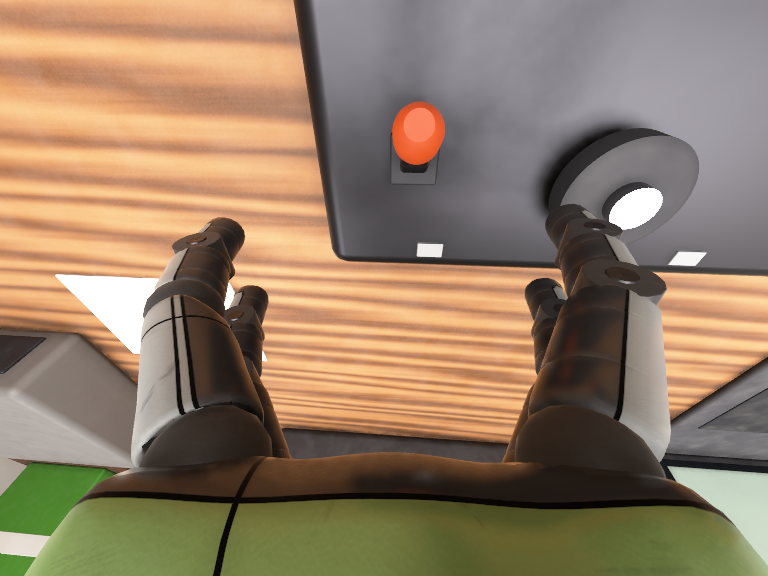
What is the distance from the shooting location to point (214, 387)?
0.161 feet

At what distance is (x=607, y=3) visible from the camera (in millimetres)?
155

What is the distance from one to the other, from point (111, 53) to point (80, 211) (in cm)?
23.0

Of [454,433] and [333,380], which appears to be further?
[454,433]

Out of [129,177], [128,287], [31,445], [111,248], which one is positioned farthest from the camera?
[31,445]

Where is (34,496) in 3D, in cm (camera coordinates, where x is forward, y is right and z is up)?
(160.5, -199.5, -119.0)

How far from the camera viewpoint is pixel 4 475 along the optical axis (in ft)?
7.18

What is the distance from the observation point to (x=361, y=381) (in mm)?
629

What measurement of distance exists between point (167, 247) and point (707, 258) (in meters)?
0.64

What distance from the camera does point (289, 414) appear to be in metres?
0.77

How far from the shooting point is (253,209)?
0.36m

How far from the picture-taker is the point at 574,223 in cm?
10.0

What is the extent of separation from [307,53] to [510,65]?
129mm

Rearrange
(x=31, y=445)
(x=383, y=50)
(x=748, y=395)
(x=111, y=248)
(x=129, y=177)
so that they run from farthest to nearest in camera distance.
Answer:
1. (x=31, y=445)
2. (x=748, y=395)
3. (x=111, y=248)
4. (x=129, y=177)
5. (x=383, y=50)

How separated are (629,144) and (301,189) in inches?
12.03

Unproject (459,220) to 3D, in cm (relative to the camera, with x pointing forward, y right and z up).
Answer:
(24.7, 6.6, 5.9)

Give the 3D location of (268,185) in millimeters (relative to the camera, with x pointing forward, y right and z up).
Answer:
(342, -141, 125)

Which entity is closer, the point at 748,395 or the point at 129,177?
the point at 129,177

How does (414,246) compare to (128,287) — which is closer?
(414,246)

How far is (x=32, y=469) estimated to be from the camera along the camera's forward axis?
5.600 ft

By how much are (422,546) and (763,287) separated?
2.088 feet

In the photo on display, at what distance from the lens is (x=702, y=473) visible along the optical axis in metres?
0.68

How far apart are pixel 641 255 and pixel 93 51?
1.794 feet
